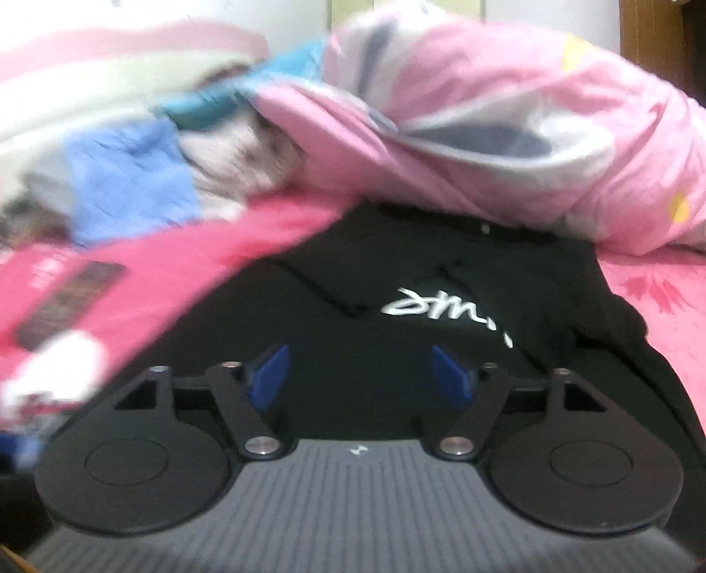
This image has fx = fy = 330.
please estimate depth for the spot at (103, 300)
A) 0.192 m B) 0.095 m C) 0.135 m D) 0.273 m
D

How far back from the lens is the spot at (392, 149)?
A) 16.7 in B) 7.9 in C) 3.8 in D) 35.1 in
A

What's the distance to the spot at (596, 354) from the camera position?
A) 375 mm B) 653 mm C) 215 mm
C

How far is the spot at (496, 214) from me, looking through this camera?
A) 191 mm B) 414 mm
B

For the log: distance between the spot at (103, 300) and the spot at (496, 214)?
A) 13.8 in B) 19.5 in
B

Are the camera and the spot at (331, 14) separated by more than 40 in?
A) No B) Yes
B

